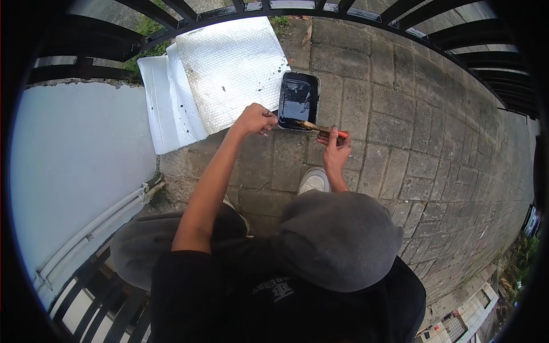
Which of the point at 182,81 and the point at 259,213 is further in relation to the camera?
the point at 259,213

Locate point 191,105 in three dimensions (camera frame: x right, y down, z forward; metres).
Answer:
(-0.275, -0.219, 0.474)

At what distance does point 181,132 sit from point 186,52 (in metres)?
0.290

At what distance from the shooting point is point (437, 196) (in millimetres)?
600

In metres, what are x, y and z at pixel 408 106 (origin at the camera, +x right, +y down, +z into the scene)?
(0.485, -0.260, 0.488)

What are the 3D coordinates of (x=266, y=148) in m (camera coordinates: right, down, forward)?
(-0.041, -0.088, 0.575)

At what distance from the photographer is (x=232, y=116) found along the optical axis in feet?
1.631

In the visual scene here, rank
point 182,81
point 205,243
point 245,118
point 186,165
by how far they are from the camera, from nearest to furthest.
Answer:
point 205,243, point 245,118, point 182,81, point 186,165

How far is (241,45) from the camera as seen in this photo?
44.0 centimetres

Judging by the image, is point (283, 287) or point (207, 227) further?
point (207, 227)

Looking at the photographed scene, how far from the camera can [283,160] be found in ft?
1.897

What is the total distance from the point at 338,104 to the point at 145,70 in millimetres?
673

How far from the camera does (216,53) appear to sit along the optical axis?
441 millimetres

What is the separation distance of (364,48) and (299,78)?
276mm

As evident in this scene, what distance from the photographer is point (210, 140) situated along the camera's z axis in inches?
22.80

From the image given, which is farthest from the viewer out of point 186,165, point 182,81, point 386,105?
point 186,165

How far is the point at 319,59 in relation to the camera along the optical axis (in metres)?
0.467

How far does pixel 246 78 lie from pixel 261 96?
0.078 meters

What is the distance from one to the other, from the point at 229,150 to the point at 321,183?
324 mm

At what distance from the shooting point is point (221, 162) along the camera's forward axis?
0.324 meters

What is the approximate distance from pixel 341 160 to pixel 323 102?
0.223 m

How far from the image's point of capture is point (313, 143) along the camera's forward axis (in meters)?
0.560
